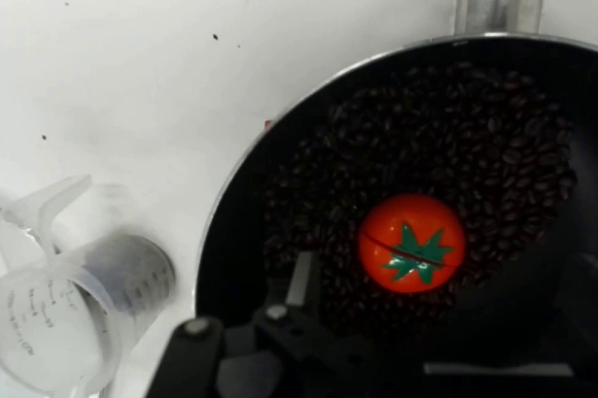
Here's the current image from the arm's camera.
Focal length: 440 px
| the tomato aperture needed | 61 millimeters |
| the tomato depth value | 249 millimeters |
